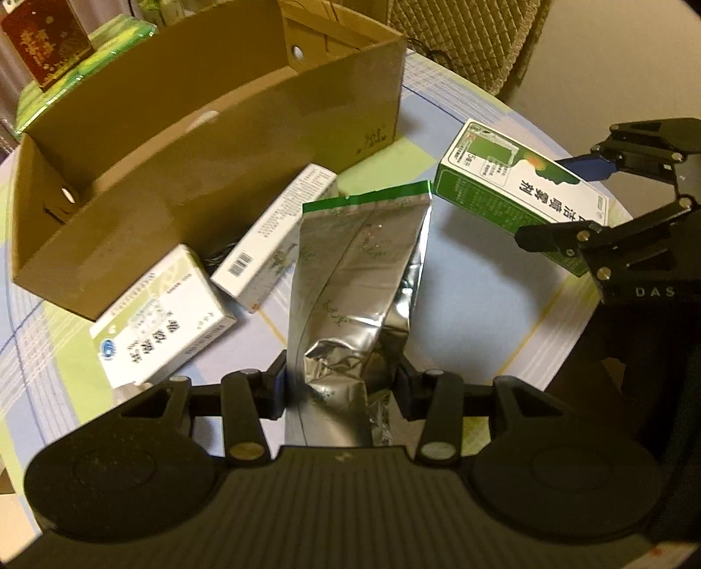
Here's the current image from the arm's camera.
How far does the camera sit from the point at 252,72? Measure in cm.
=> 34.6 centimeters
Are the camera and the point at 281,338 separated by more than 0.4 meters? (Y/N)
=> N
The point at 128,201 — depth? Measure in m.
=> 0.161 meters
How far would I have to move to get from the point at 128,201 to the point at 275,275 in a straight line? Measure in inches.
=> 4.8 inches
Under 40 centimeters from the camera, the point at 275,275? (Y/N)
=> Y
